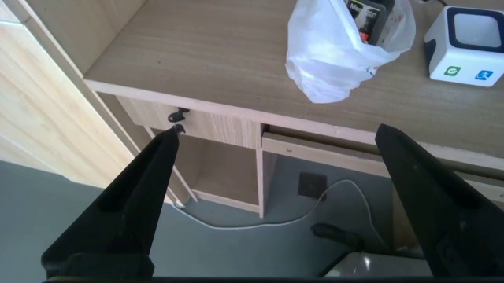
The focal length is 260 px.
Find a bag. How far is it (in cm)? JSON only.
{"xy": [331, 54], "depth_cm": 31.9}
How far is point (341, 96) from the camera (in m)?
0.36
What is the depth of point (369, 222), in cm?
96.0
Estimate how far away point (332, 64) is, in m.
0.33
